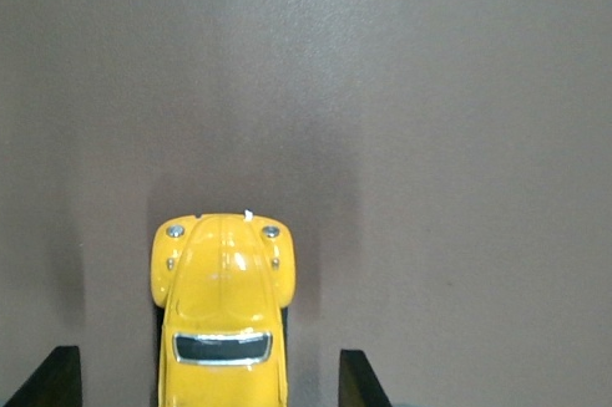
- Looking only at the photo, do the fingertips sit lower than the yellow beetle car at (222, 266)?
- Yes.
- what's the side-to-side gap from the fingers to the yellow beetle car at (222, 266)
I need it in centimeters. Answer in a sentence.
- It's 0.4 centimetres to the right.
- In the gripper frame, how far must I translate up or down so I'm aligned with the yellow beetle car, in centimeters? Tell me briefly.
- Estimate: 3.9 centimetres up.
